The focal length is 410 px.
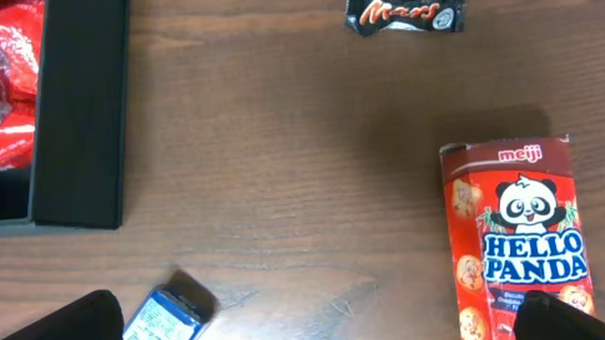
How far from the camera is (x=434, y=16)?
0.889 feet

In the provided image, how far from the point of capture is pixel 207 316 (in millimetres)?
266

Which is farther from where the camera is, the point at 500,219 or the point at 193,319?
the point at 193,319

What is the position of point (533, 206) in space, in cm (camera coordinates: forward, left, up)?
(21.6, -12.7, -2.0)

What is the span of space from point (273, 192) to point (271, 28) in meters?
0.123

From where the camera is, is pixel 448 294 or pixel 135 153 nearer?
pixel 448 294

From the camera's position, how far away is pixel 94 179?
0.257 meters

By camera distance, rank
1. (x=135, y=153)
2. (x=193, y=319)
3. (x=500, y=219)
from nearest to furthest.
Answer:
(x=500, y=219) → (x=193, y=319) → (x=135, y=153)

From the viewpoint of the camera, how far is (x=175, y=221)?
28.0cm

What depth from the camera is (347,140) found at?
28.0cm

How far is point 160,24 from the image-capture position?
12.21 inches

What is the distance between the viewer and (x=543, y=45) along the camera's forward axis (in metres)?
0.279

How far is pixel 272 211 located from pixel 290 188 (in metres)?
0.019

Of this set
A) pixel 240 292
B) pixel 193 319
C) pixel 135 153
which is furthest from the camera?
pixel 135 153

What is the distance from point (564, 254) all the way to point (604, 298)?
0.235 ft

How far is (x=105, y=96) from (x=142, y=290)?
13.4cm

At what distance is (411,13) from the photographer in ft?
0.887

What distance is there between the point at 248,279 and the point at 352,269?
0.225 feet

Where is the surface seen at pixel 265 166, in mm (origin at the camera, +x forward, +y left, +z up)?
(282, 26, 3)

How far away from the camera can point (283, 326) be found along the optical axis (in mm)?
261

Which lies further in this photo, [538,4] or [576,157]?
[538,4]

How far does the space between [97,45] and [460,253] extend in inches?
10.43

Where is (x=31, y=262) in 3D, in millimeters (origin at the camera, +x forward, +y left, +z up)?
(284, 188, -64)
